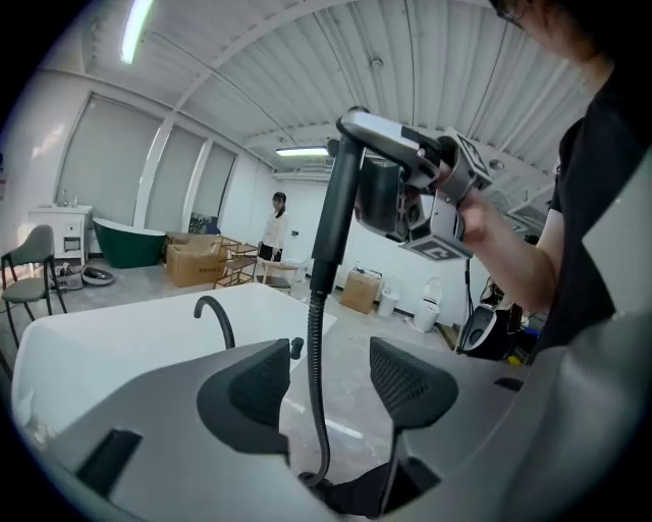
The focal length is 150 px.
In camera coordinates, the spot at pixel column 220, row 190 has a depth of 3.07 meters.
The actual distance between the spot at pixel column 220, row 190 and the spot at pixel column 435, row 148 is close to 4.34 meters.
The distance between the camera and the spot at pixel column 367, row 350 comes out to 1.74 meters.
Comparing how far the spot at pixel column 200, row 247 and the spot at pixel column 393, row 152 are from the camera, the nearer is the spot at pixel column 393, row 152.
The distance between the lens and the spot at pixel column 435, row 148 is 0.12 meters.
